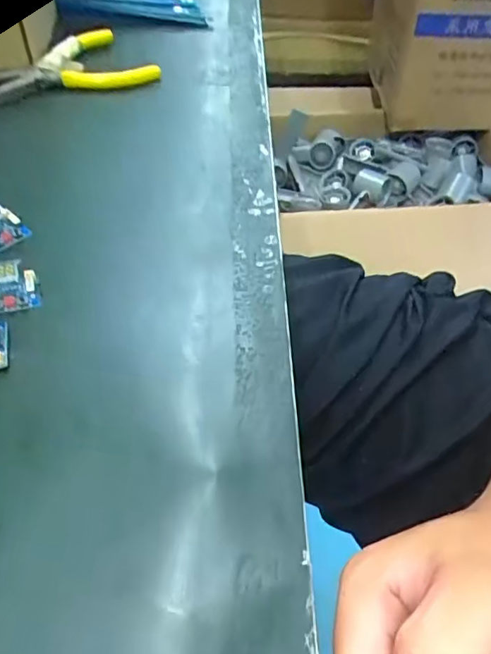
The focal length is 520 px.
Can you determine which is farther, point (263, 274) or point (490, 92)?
point (490, 92)

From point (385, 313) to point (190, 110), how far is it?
228mm

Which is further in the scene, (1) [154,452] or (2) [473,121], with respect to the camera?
(2) [473,121]

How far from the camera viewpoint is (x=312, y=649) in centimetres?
16.6

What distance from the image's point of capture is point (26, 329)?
26.9cm

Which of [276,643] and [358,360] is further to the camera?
[358,360]

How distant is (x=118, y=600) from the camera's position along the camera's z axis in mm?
180

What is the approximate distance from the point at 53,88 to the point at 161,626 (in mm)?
423

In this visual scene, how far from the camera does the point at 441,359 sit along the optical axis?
1.087 ft

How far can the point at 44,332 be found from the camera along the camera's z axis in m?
0.271

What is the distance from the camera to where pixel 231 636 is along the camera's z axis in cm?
17.1

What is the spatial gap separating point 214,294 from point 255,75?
0.287m

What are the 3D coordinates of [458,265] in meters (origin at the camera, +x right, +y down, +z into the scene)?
(0.467, -0.132, 1.133)

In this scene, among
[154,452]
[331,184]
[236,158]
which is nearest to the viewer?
[154,452]

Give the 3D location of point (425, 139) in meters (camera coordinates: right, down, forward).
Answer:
(0.390, -0.403, 1.151)

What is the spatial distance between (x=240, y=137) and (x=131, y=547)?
1.016 ft

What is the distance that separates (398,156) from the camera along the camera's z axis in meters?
1.114

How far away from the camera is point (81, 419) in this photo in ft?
0.772

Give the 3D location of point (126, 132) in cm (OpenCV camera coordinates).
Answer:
(-8.6, -13.9, 39.5)

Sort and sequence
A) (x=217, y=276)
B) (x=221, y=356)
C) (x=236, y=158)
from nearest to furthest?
(x=221, y=356)
(x=217, y=276)
(x=236, y=158)

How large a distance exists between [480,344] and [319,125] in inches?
36.22

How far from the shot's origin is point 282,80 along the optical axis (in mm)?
1614

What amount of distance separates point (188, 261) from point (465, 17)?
3.034 ft
